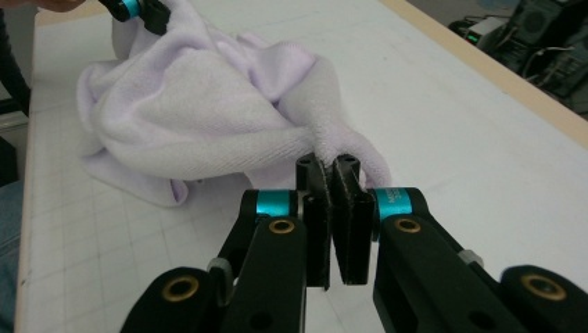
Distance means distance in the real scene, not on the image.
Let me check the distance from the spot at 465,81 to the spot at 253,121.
32.1 cm
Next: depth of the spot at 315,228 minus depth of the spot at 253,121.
-8.6 cm
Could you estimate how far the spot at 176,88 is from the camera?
19.1 cm
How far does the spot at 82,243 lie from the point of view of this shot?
23.3 cm
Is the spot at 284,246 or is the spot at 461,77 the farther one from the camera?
The spot at 461,77
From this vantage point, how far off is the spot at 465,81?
37.1 cm
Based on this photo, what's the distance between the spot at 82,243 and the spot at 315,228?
23.2 cm
